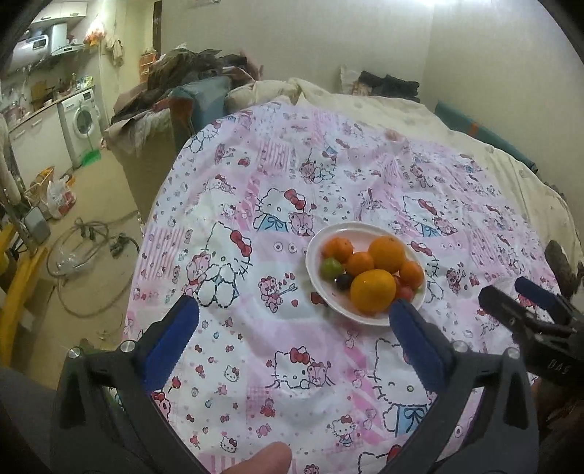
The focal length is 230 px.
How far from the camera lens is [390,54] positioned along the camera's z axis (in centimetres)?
119.7

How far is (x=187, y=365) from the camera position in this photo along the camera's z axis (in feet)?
0.625

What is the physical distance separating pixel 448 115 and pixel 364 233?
55.69 inches

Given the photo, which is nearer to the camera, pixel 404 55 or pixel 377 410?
pixel 377 410

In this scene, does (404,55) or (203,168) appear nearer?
(203,168)

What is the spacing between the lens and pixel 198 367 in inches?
7.60

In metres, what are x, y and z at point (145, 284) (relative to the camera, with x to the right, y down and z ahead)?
(-0.229, 0.079, 0.288)

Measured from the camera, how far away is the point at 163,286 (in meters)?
0.277

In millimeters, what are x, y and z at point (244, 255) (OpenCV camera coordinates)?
(-71, 31, 318)

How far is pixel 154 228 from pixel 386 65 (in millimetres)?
1841

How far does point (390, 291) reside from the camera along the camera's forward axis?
0.262 metres

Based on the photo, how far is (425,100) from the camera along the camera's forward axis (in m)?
1.270

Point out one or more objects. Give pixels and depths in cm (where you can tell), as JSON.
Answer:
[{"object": "cream duvet", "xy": [383, 106], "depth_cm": 112.0}, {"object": "dark grape", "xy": [344, 281], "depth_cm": 30.8}, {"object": "floor", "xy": [88, 248]}, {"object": "washing machine", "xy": [82, 120]}, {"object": "white plate", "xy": [313, 255], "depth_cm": 33.3}]

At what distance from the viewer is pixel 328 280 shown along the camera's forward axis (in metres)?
0.315

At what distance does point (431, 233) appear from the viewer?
405mm

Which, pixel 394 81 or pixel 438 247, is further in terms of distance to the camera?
pixel 394 81

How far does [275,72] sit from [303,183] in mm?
1258

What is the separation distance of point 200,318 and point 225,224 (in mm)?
151
